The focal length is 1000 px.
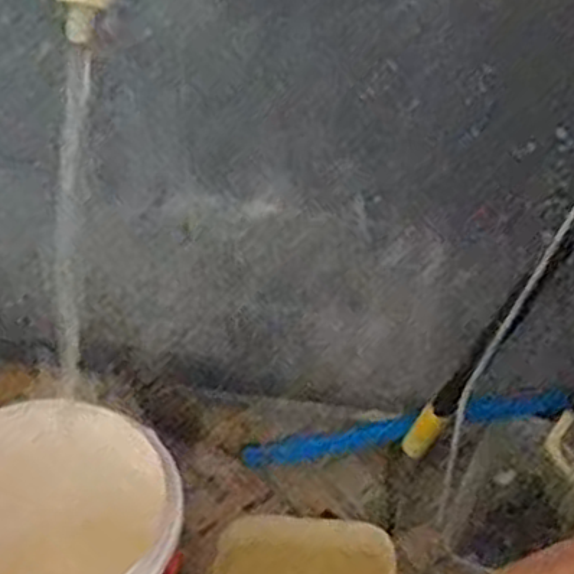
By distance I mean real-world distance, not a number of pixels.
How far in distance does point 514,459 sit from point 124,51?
0.468 metres

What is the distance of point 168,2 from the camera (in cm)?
73.4

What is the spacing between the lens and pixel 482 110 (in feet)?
2.383

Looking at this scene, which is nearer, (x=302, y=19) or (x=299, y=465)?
(x=302, y=19)

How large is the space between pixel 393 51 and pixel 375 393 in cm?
34.1

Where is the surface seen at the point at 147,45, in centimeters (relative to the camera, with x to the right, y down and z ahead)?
(-10.0, -17.4, 75.8)

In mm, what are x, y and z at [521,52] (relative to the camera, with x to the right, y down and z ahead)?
(158, -156, 686)

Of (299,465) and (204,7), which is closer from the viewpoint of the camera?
(204,7)

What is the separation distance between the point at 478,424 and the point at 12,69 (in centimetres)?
47.9

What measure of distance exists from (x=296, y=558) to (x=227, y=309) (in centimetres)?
24.3

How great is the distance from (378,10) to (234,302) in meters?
0.305

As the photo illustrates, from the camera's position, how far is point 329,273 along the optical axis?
86.4 cm

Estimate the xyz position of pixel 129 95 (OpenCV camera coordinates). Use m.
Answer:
(-0.119, -0.143, 0.788)

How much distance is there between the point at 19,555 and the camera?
732 mm

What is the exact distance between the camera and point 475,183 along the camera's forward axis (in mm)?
770

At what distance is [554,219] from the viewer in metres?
0.771

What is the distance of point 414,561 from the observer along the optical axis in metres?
0.861

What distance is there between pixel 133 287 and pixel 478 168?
32.4 centimetres

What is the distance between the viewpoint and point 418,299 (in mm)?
857

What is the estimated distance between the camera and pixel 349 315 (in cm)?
88.7
